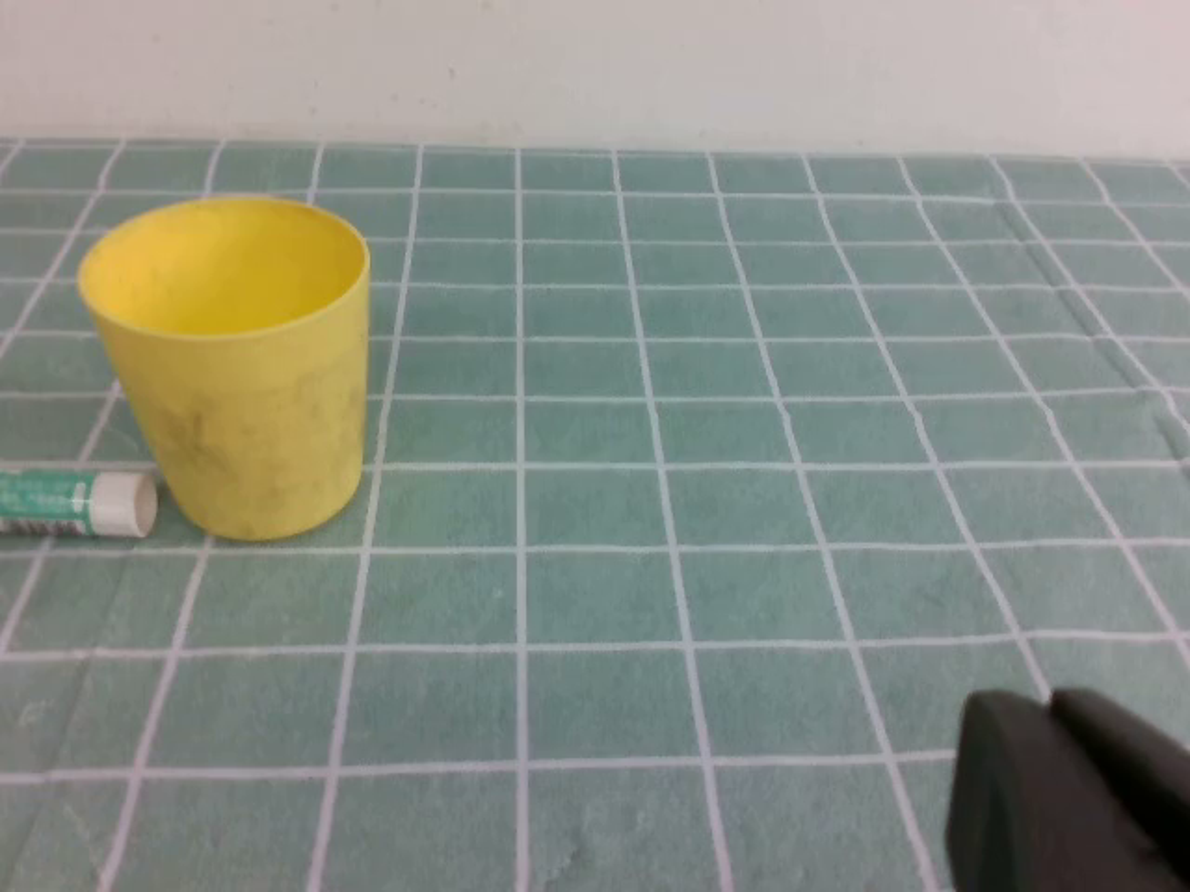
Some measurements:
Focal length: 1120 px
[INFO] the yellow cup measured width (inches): 2.8
